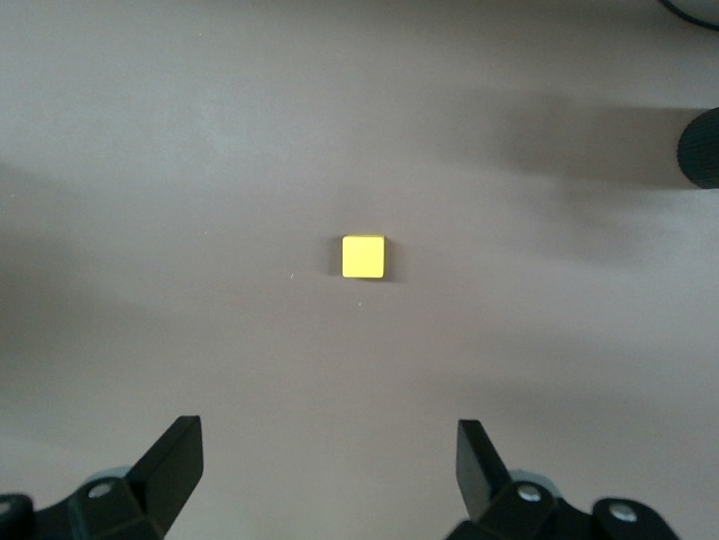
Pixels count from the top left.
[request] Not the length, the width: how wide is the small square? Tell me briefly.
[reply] I'd put it at 49 mm.
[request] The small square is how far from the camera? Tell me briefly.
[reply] 530 mm.
